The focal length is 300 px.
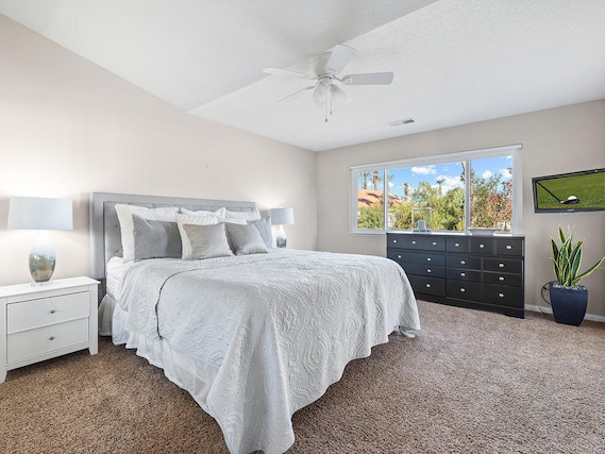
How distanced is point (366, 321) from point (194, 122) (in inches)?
129

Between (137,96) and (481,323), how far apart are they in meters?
4.54

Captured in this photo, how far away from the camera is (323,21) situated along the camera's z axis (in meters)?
2.13

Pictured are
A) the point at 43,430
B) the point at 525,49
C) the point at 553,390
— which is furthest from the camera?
the point at 525,49

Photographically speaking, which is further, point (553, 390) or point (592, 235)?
point (592, 235)

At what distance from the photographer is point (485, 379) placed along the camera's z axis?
2076 millimetres

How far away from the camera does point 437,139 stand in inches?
173

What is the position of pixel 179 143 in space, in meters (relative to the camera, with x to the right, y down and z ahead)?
(-1.54, -1.05, 3.73)

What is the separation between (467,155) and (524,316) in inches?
86.9

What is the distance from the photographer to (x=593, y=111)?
3275mm

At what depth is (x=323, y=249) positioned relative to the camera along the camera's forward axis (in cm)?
578

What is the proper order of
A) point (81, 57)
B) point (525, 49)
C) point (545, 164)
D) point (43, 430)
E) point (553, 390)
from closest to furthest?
point (43, 430) < point (553, 390) < point (525, 49) < point (81, 57) < point (545, 164)

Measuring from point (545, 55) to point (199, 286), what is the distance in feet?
10.7

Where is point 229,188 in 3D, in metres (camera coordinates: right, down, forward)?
(-1.06, -0.56, 4.32)

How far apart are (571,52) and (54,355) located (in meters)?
4.76

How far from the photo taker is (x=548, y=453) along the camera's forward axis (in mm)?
1403

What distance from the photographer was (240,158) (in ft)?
14.7

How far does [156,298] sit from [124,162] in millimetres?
1914

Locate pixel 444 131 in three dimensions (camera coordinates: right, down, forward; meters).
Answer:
(2.10, -1.41, 4.31)

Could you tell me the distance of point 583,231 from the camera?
132 inches

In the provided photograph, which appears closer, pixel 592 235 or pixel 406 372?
pixel 406 372

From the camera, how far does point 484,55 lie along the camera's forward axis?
245 cm
